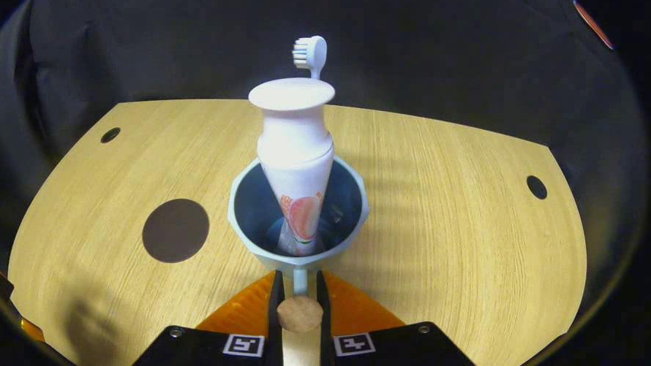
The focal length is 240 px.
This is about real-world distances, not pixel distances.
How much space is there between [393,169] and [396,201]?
51 millimetres

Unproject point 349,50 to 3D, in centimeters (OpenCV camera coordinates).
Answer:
(3.9, -20.7, 27.7)

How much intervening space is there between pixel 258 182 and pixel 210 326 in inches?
4.02

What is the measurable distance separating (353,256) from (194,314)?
0.515ft

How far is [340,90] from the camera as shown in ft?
1.12

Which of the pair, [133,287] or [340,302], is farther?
[133,287]

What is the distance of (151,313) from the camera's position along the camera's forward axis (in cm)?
14.1

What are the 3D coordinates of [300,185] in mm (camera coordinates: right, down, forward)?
(-10, 1, 90)

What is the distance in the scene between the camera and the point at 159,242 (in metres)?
0.19

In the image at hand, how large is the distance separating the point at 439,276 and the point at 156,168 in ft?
1.21

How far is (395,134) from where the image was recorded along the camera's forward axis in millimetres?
321

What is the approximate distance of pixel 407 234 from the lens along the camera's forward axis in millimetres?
221

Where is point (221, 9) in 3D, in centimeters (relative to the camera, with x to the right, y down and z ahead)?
(-14.0, -28.7, 22.5)

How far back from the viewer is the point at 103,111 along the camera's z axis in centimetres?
38.2

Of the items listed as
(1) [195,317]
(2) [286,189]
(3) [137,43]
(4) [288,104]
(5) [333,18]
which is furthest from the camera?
(3) [137,43]

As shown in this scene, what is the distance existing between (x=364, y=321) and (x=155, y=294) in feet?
0.65

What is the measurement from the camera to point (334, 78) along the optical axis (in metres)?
0.32

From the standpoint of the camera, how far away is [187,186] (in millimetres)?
244

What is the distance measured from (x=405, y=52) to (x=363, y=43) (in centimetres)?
5.9

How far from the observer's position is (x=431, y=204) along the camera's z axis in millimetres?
245

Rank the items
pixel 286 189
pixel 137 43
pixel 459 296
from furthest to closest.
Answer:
pixel 137 43
pixel 459 296
pixel 286 189

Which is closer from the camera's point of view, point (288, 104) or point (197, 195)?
point (288, 104)

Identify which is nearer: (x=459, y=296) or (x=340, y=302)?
(x=340, y=302)
